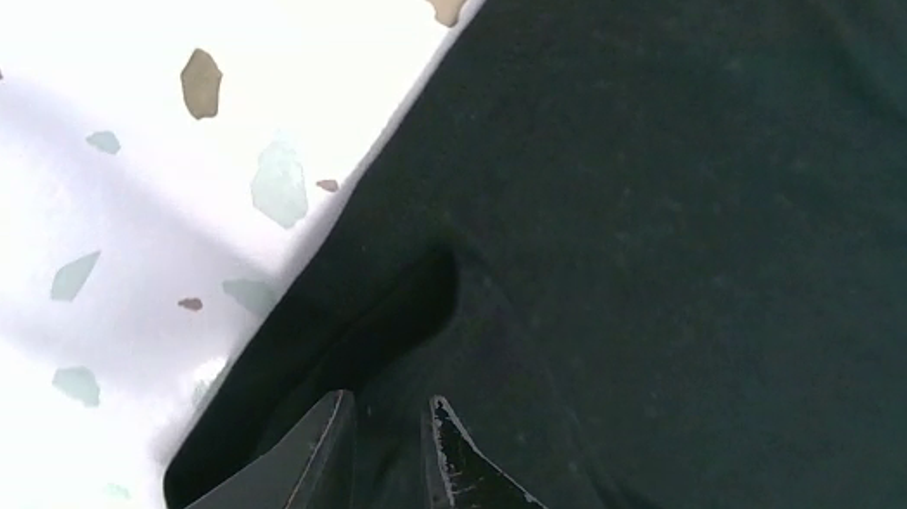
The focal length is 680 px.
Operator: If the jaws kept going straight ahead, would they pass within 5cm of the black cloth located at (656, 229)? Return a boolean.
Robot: False
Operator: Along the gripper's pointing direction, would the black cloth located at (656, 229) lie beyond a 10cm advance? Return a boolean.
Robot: False
